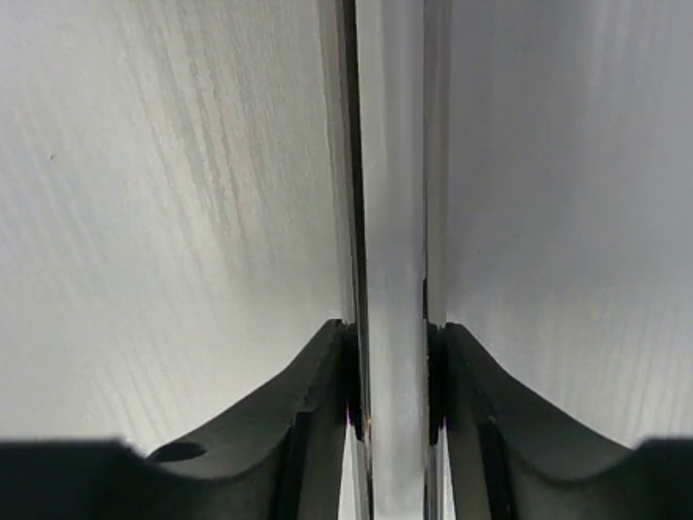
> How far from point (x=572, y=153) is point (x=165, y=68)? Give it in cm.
8.9cm
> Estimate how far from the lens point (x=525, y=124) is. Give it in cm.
12.9cm
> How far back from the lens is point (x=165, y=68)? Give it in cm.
13.1cm
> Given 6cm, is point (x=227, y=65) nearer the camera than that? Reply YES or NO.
NO
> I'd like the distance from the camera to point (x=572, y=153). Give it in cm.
13.1cm
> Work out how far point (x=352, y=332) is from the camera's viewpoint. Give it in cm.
14.0cm
